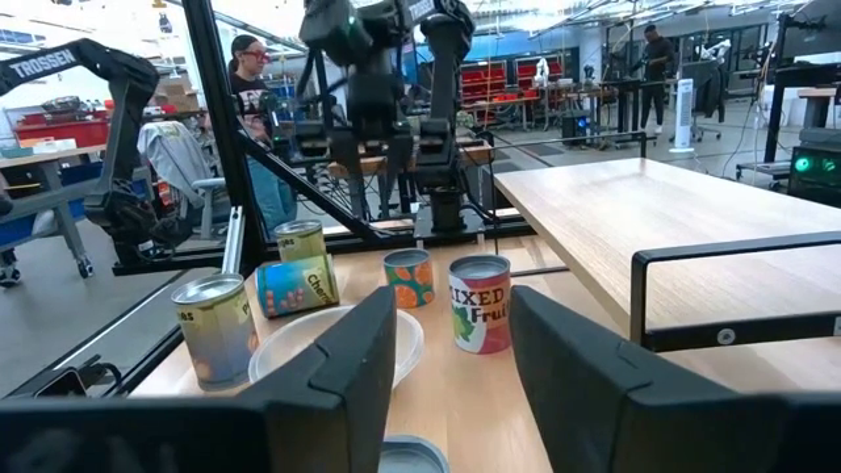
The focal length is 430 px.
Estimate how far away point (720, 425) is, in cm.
4.3
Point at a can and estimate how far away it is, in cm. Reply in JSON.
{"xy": [480, 273], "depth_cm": 42.5}
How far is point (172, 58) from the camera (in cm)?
422.8
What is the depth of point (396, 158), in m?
0.517
